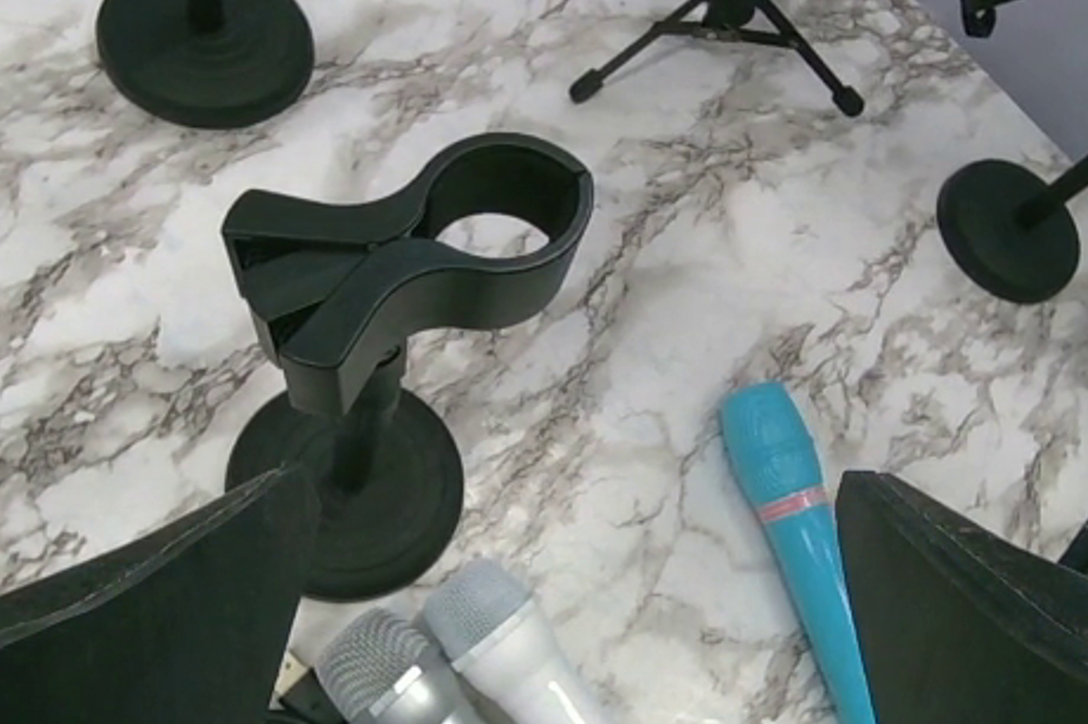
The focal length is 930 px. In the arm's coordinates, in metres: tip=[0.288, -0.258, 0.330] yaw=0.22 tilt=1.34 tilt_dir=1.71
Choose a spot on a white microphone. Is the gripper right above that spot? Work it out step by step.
White microphone: pixel (486, 618)
Where the gripper would land: (410, 696)
Error right in the image ≈ 0.029 m
Error up in the image ≈ 0.033 m
Image right, in the arm's axes = (cos(yaw), sin(yaw)) = (cos(0.22), sin(0.22)) = (0.976, 0.218)
Image up, in the arm's axes = (-sin(yaw), cos(yaw)) = (-0.218, 0.976)
Move = error right × image right + error up × image up = 0.029 × (0.976, 0.218) + 0.033 × (-0.218, 0.976) = (0.021, 0.039) m
Goal = tip + move = (0.288, -0.258) + (0.021, 0.039) = (0.309, -0.219) m
Length of the move = √(0.021² + 0.039²) = 0.044 m
Lined up (within 0.02 m)? 0.044 ≥ 0.02, so no
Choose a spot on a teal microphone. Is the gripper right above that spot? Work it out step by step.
Teal microphone: pixel (765, 434)
Where the gripper would land: (410, 696)
Error right in the image ≈ 0.169 m
Error up in the image ≈ 0.136 m
Image right, in the arm's axes = (cos(yaw), sin(yaw)) = (cos(0.22), sin(0.22)) = (0.976, 0.218)
Image up, in the arm's axes = (-sin(yaw), cos(yaw)) = (-0.218, 0.976)
Move = error right × image right + error up × image up = 0.169 × (0.976, 0.218) + 0.136 × (-0.218, 0.976) = (0.135, 0.170) m
Goal = tip + move = (0.288, -0.258) + (0.135, 0.170) = (0.423, -0.088) m
Length of the move = √(0.135² + 0.170²) = 0.217 m
Lined up (within 0.02 m)? 0.217 ≥ 0.02, so no
